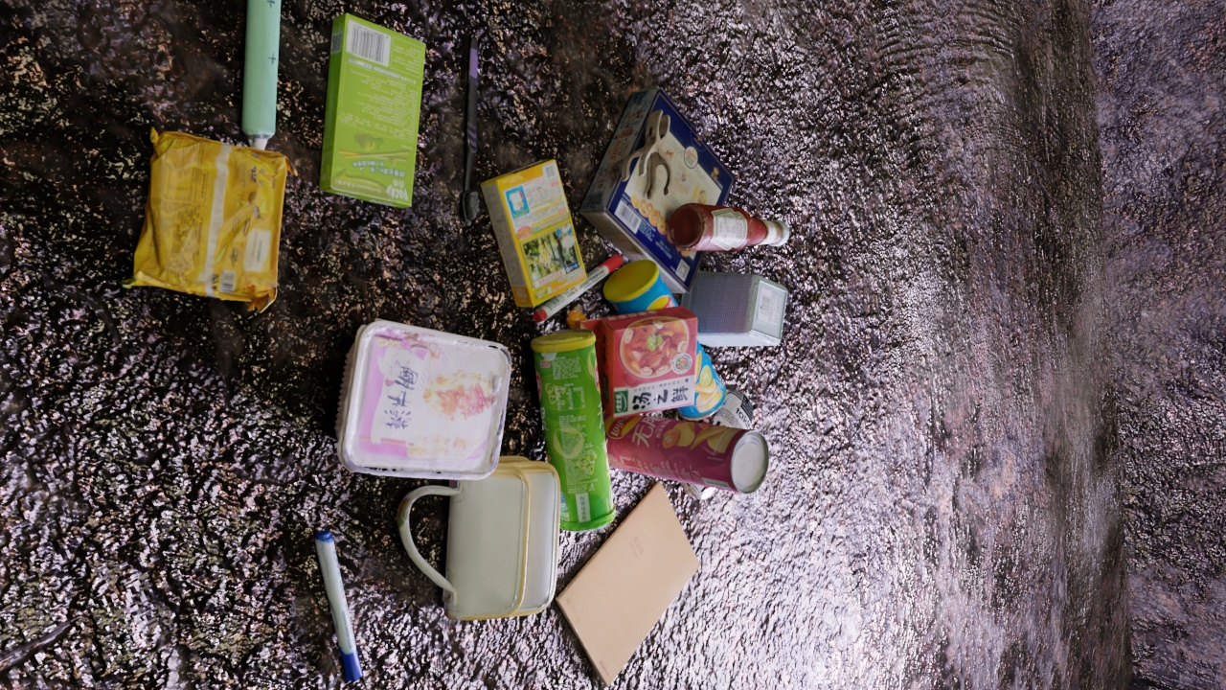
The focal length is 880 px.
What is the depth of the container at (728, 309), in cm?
113.7
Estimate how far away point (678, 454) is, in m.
0.951
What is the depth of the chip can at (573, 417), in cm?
97.0
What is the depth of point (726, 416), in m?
1.144
